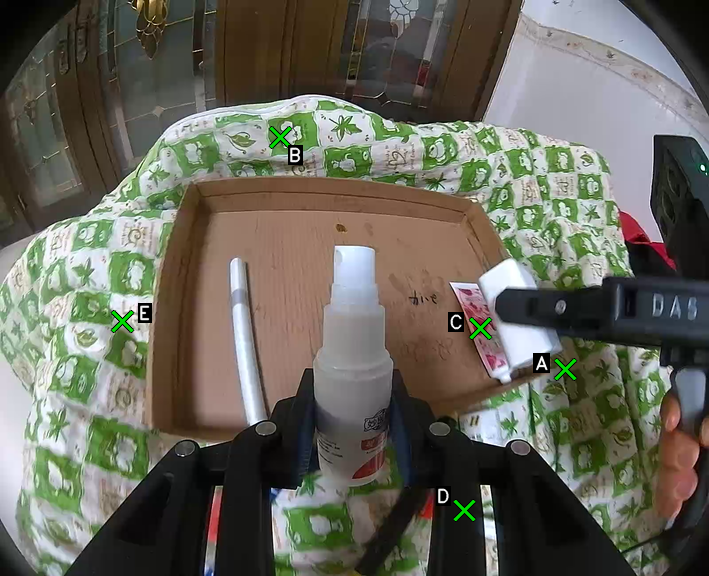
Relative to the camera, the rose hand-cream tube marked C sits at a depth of 0.22 metres.
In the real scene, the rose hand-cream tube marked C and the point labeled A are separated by 0.13 metres, point to point.
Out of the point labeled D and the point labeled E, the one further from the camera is the point labeled E.
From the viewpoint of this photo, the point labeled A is 0.22 metres away.
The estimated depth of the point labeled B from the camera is 0.21 metres.
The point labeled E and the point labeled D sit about 0.24 metres from each other.
